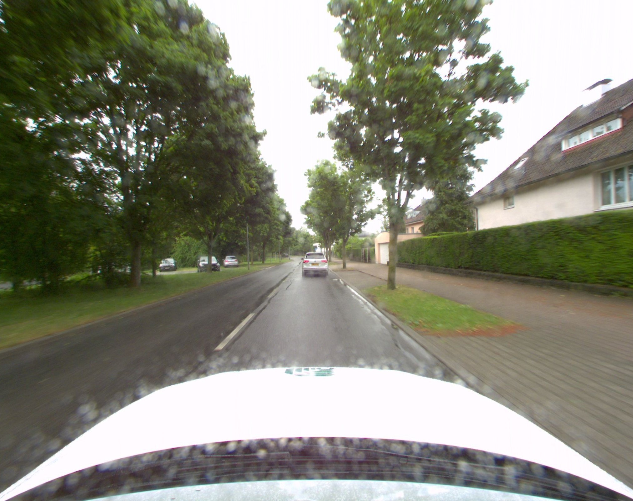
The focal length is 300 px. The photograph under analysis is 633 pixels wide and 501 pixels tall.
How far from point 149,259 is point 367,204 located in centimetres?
1660

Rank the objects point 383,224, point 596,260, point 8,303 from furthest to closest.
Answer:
point 383,224 > point 8,303 > point 596,260

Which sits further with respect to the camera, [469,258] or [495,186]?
[495,186]

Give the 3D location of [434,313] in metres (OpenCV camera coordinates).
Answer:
(2.56, 1.36, 6.68)

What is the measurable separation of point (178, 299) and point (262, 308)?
389 centimetres

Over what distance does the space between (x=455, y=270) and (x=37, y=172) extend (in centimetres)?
1728

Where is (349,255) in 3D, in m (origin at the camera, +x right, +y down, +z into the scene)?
(6.35, 1.02, 59.17)

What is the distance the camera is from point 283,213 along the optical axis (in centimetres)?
4995

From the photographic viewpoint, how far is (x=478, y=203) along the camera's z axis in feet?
78.6

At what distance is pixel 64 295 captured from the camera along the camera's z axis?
1254cm

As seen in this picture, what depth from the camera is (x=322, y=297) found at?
10719mm

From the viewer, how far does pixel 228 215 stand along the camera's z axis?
951 inches

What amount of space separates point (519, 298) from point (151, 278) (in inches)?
691

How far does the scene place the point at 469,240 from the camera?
14.4m

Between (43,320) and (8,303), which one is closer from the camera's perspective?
(43,320)

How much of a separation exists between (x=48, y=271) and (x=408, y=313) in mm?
14704

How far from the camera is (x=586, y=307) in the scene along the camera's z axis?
6588 mm

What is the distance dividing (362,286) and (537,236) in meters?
6.46

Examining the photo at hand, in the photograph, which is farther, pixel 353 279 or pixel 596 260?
pixel 353 279

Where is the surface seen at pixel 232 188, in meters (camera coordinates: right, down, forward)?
(-3.47, -2.51, 12.30)

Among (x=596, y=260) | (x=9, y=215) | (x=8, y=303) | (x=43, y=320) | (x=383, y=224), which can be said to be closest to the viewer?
(x=43, y=320)

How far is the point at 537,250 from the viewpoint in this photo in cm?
1018

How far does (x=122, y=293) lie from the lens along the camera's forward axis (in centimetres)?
1200
